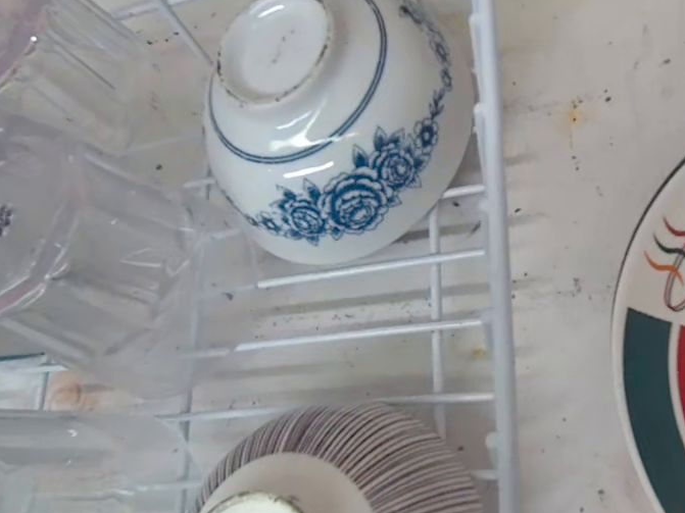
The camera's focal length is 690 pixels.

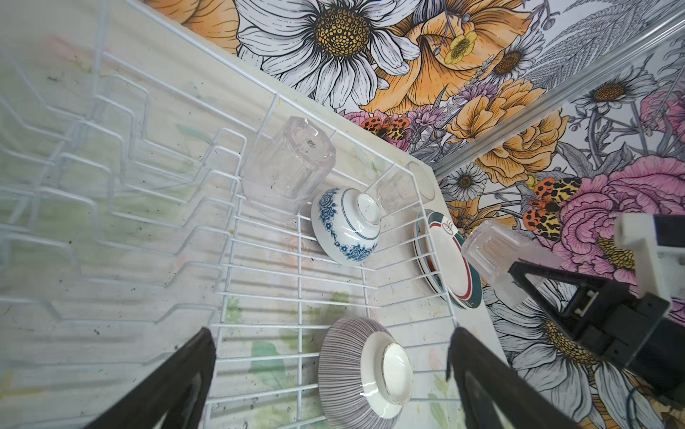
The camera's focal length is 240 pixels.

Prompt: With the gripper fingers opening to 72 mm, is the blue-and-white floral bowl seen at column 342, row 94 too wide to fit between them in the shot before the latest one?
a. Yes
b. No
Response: a

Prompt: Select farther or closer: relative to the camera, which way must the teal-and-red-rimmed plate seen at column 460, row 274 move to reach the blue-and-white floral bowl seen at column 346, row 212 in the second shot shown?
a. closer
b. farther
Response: a

